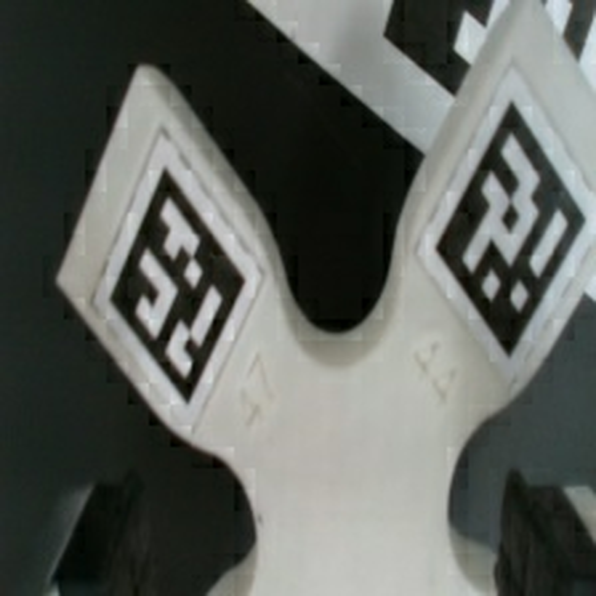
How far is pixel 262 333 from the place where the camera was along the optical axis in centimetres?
8.3

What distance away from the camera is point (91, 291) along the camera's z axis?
0.084 metres

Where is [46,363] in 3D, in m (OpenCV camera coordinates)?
(-0.078, 0.012, 0.129)

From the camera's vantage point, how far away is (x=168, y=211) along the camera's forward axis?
0.081 metres

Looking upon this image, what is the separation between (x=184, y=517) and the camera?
0.135 m

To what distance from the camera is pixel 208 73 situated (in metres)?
0.115

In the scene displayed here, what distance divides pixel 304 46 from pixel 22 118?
0.264 feet

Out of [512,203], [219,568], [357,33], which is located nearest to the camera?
[512,203]

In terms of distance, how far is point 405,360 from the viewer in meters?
0.081

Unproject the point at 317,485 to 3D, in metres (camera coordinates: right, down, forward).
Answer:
(0.003, 0.022, 0.086)

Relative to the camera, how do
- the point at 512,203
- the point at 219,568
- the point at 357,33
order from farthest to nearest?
the point at 219,568 → the point at 357,33 → the point at 512,203

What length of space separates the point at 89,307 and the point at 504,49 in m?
0.082

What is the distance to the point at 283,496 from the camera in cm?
8.7

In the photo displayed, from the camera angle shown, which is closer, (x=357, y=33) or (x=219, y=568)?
(x=357, y=33)

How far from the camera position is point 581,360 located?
0.122 metres

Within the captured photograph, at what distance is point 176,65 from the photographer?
0.115 m

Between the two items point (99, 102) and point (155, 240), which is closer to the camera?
point (155, 240)

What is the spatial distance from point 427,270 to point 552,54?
0.094ft

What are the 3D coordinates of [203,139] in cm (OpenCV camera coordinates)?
(-2.0, -1.7, 8.5)

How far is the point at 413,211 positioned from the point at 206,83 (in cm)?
6.4

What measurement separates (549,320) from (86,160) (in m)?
0.117
